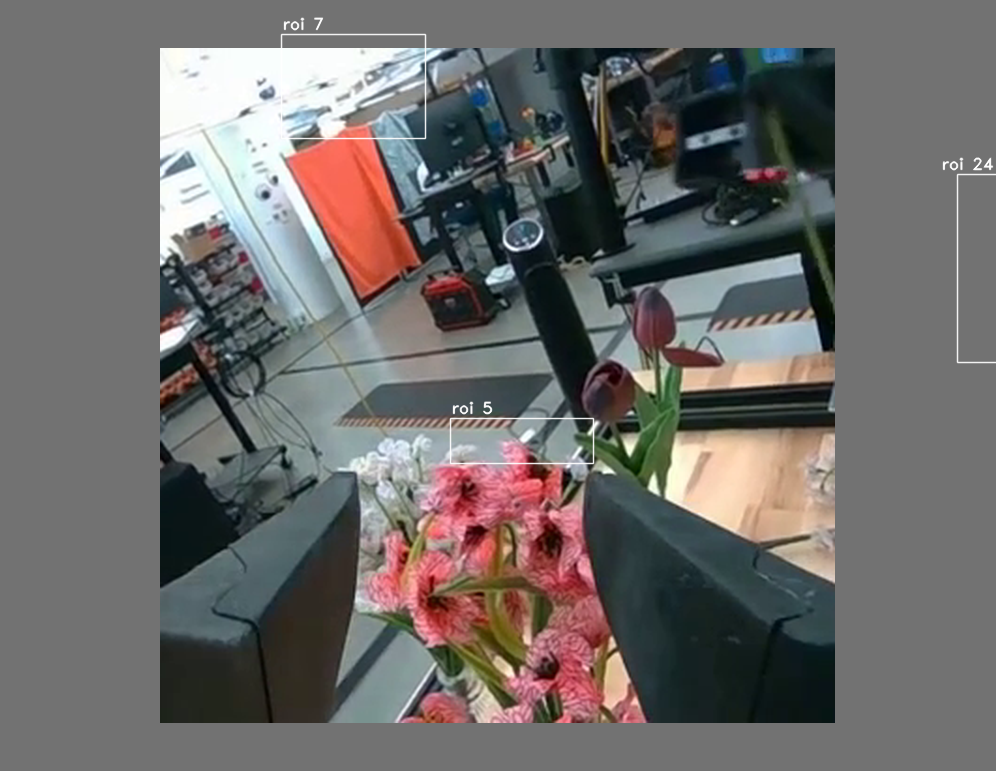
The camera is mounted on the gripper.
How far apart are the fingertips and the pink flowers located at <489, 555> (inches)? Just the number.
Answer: 4.3
